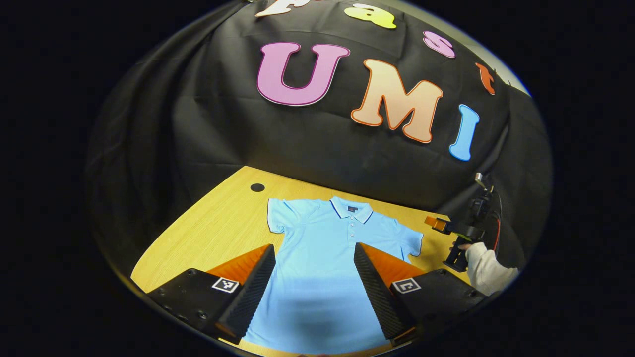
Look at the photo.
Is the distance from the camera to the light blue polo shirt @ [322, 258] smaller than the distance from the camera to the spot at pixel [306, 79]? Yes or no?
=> yes
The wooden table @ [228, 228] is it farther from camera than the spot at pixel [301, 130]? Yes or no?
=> no
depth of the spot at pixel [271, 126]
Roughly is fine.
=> The spot at pixel [271, 126] sits about 543 mm away.
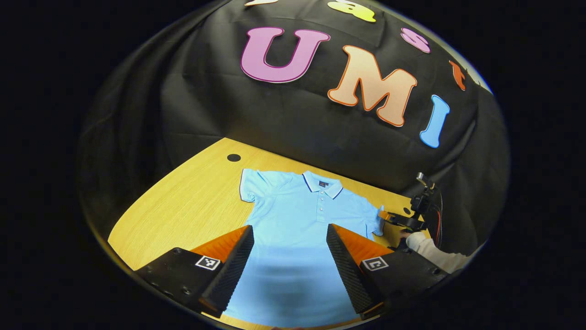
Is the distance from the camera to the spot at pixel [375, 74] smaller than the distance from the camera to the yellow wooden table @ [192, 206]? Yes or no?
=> no
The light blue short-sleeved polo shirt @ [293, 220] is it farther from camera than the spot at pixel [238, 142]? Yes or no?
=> no
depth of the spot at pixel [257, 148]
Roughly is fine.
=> The spot at pixel [257, 148] sits about 619 mm away.
